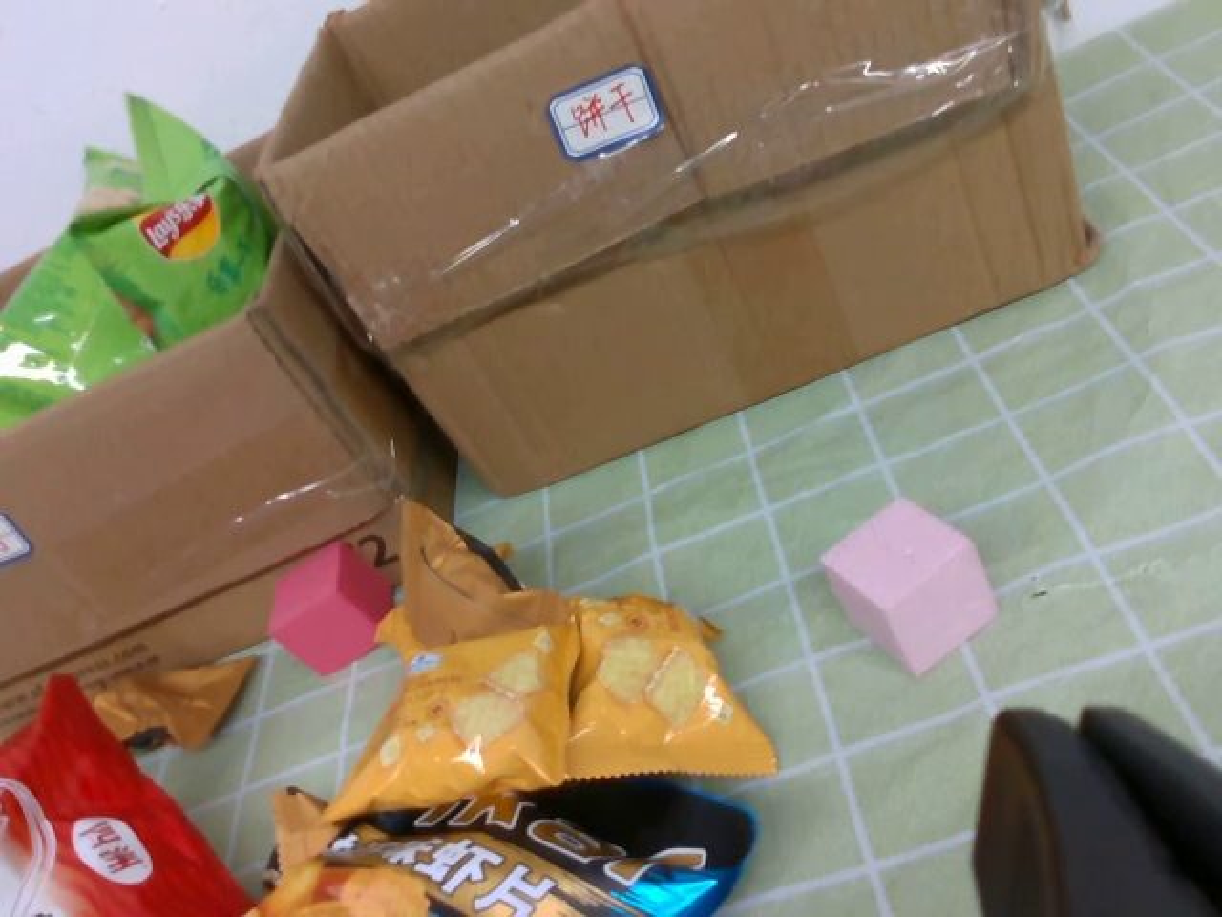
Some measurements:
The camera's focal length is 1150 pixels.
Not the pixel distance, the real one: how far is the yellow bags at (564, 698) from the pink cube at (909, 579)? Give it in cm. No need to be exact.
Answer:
12 centimeters.
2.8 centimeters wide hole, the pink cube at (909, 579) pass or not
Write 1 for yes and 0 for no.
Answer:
0
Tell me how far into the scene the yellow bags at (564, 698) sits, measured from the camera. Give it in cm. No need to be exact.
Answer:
37 centimeters.
